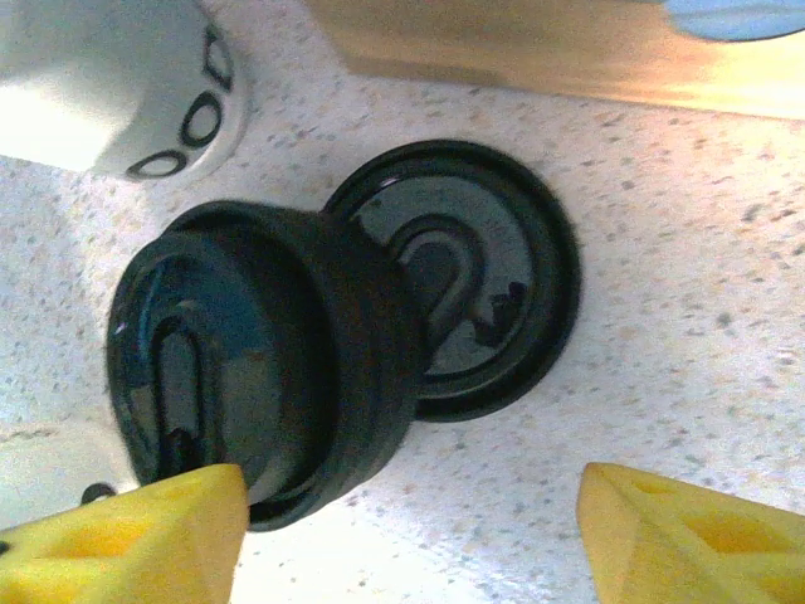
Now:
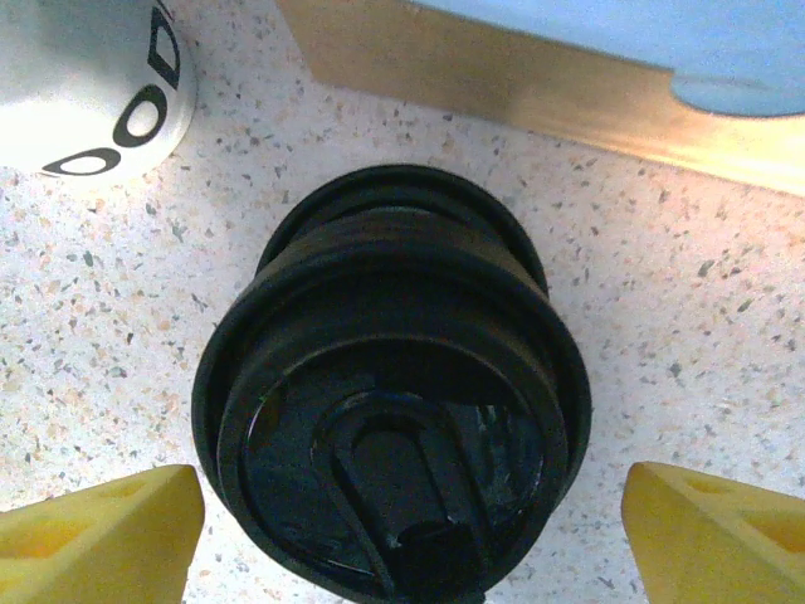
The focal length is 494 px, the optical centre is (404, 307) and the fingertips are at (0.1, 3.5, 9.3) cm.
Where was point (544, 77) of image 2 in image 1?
[545, 31]
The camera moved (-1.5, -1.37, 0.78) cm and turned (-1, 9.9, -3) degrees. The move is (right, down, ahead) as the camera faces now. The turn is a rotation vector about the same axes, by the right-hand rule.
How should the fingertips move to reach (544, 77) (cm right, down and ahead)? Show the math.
Same point in image 1: (545, 31)
Lens distortion: small
Without the rotation = (545, 31) rotated by (1, -9.9, 3) degrees = (471, 35)
Disparity in x = 471 - 544 = -73 px
Pixels from centre = 471 - 404 = 67 px
Depth = (focal length * move right - pixels from centre * move ahead) / disparity = (494 * (-1.5) - 67 * 0.78) / (-73) = (-741 - 52.26) / (-73) = -793.26 / (-73) = 10.9 cm
Right of the camera = (x - centre x) * depth / focal length = (544 - 404) * 10.9 / 494 = 3.1 cm
Down from the camera = (y - centre y) * depth / focal length = (77 - 307) * 10.9 / 494 = -5.1 cm
Offset = (right, down, depth) - fingertips = (3.1, -5.1, 10.9) - (0.1, 3.5, 9.3) = (3.0, -8.6, 1.6) cm
Between the fingers? no
